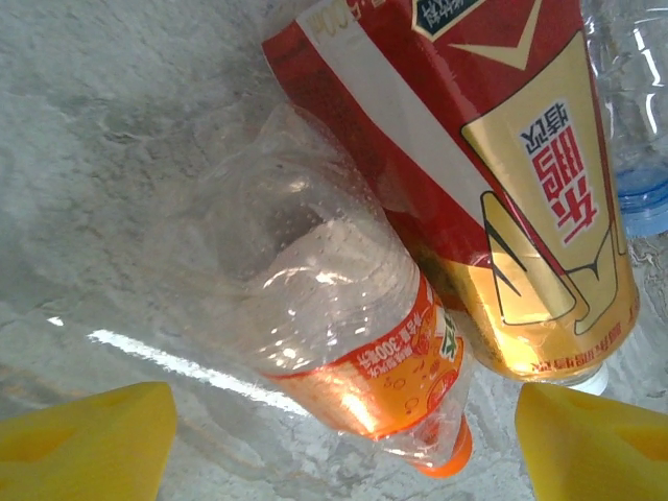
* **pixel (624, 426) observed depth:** 6.9 centimetres.
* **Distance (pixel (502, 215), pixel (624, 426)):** 5.0 centimetres.
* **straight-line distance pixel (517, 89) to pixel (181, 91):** 9.1 centimetres.
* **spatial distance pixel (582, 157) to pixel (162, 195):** 11.7 centimetres.
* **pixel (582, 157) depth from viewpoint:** 10.1 centimetres.
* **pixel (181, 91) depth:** 11.9 centimetres.
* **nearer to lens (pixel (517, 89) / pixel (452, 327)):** Pixel (517, 89).
